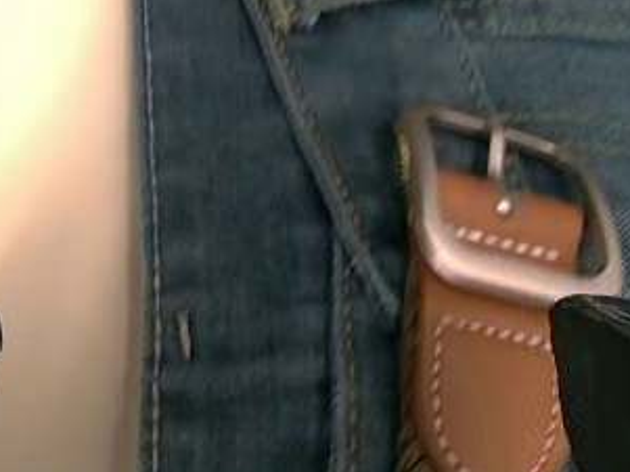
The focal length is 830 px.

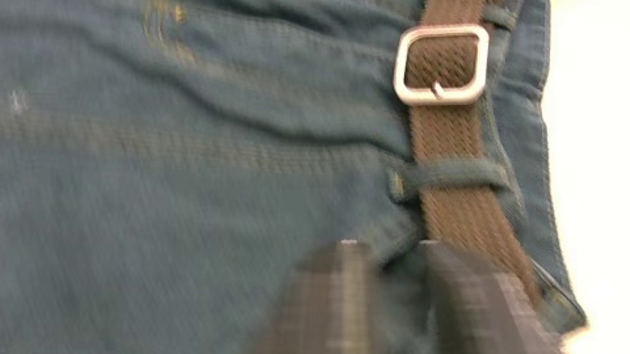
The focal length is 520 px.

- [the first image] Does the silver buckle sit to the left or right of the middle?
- right
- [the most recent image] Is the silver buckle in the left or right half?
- right
